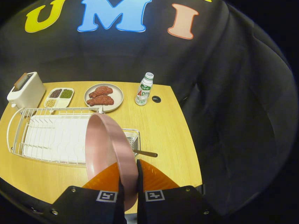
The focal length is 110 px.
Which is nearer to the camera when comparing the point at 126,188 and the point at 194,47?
the point at 126,188

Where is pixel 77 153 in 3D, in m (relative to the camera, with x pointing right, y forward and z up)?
(-0.258, 0.338, -0.178)

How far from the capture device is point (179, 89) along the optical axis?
88.4 centimetres

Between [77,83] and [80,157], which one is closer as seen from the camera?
[80,157]

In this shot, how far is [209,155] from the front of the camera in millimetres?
686

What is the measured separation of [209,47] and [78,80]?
896 mm

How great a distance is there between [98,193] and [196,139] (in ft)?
3.00

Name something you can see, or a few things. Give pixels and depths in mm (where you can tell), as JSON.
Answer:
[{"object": "dish rack", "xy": [44, 135], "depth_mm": 323}, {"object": "pink plate", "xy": [109, 149]}]

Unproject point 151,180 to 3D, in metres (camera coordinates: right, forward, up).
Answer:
(0.004, 0.088, -0.071)

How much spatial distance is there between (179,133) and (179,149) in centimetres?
9.8

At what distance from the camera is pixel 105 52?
50.3 centimetres

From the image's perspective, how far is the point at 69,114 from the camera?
432 mm

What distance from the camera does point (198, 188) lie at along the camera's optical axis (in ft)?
1.22

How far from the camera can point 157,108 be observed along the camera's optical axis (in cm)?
62.0

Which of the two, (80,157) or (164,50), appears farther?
(164,50)

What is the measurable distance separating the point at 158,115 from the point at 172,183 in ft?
1.66

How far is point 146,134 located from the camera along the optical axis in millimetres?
492

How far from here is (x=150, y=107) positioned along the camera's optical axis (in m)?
0.61
